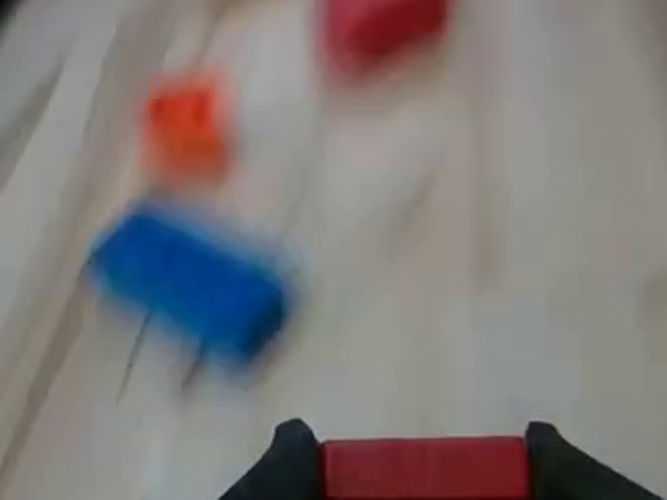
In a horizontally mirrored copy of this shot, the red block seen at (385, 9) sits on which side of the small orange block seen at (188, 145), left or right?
left
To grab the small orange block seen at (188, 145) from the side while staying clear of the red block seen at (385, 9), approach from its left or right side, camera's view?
left
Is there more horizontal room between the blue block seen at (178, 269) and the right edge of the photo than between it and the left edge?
yes
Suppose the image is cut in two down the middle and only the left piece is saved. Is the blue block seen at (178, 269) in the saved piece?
yes
